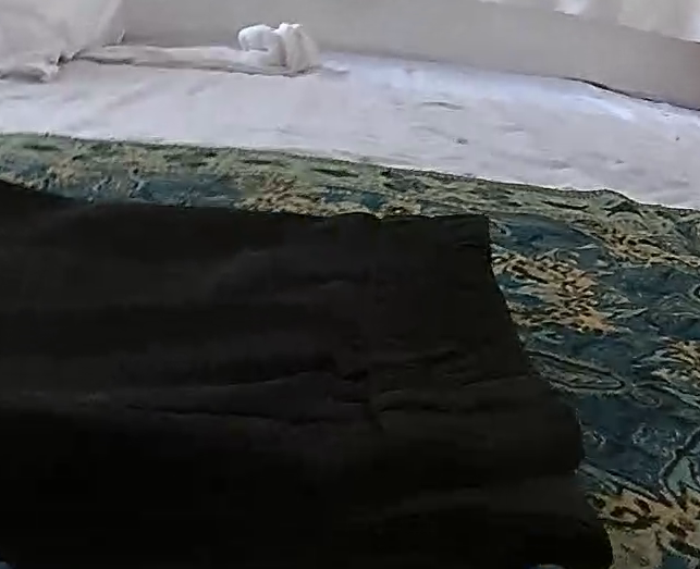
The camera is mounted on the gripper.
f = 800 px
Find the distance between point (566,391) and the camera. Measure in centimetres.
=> Around 28.8 centimetres
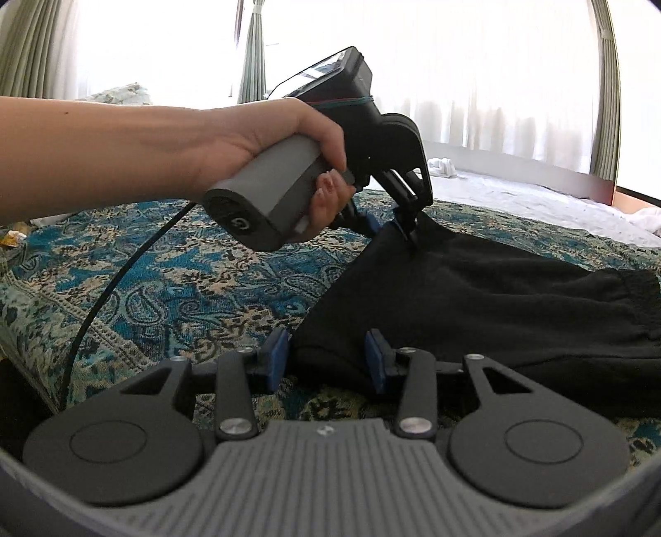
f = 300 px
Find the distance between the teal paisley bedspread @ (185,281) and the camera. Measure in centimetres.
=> Around 23.0 centimetres
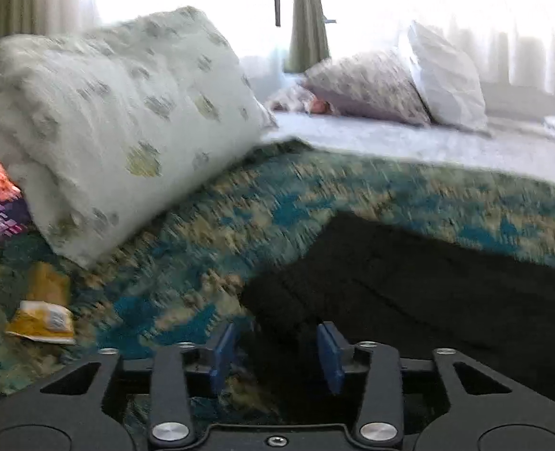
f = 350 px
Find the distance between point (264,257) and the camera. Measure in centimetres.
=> Around 29.9 centimetres
